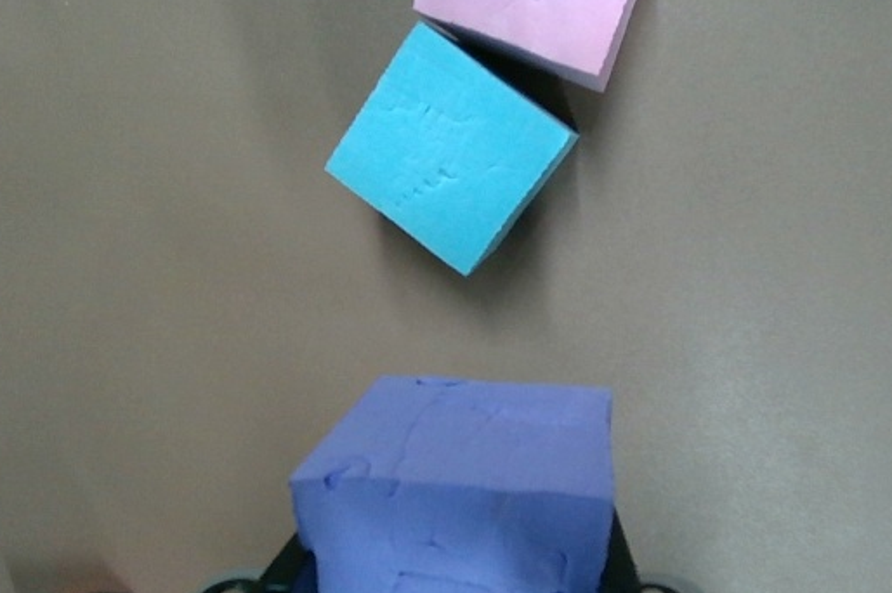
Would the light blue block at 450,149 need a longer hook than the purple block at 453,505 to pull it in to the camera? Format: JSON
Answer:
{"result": "yes"}
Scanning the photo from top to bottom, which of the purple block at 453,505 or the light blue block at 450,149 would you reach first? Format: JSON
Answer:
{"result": "the light blue block"}
